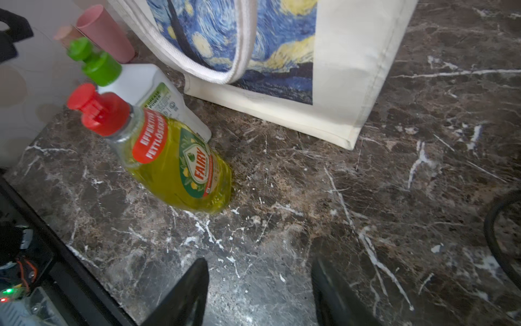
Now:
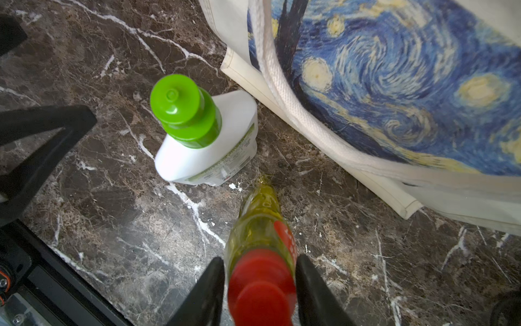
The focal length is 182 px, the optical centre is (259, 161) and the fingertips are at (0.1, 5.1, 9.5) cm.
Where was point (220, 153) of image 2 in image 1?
[132, 96]
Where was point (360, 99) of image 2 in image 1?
[224, 43]
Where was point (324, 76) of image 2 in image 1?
[204, 43]
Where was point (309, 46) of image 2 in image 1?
[188, 29]
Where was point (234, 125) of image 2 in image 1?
[136, 76]
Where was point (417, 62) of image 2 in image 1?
out of view
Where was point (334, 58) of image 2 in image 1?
[199, 26]
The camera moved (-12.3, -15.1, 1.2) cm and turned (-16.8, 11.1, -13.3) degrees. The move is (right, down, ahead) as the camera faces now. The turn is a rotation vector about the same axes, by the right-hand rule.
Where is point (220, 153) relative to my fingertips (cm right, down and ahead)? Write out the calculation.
Same point in image 1: (132, 96)
Lens distortion: small
Without the rotation = (132, 96) rotated by (16.8, -11.1, 13.3) degrees = (67, -44)
Parallax in y = -44 - 153 = -197 px
Pixels from centre = -44 - 161 = -205 px
Depth = (focal length * move down - pixels from centre * move ahead) / parallax = (182 * (-15.1) - (-205) * 1.2) / (-197) = (-2748.2 - (-246)) / (-197) = -2502.2 / (-197) = 12.7 cm
Right of the camera = (x - centre x) * depth / focal length = (220 - 259) * 12.7 / 182 = -2.7 cm
Down from the camera = (y - centre y) * depth / focal length = (153 - 161) * 12.7 / 182 = -0.6 cm
From the fingertips = (right, down, depth) - fingertips = (-2.7, -0.6, 12.7) - (0.1, 5.1, 9.5) = (-2.8, -5.7, 3.2) cm
Would closing now pinch that exact spot? no
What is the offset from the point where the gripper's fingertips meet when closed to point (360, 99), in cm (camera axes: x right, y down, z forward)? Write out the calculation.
Same point in image 1: (224, 43)
Lens distortion: small
Without the rotation = (224, 43) rotated by (16.8, -11.1, 13.3) degrees = (215, -77)
Parallax in y = -77 - 99 = -176 px
Pixels from centre = -77 - 161 = -238 px
Depth = (focal length * move down - pixels from centre * move ahead) / parallax = (182 * (-15.1) - (-238) * 1.2) / (-176) = (-2748.2 - (-285.6)) / (-176) = -2462.6 / (-176) = 14.0 cm
Right of the camera ≈ 7.7 cm
Down from the camera ≈ -4.5 cm
From the fingertips = (right, down, depth) - fingertips = (7.7, -4.5, 14.0) - (0.1, 5.1, 9.5) = (7.6, -9.6, 4.5) cm
Would closing now pinch that exact spot? no
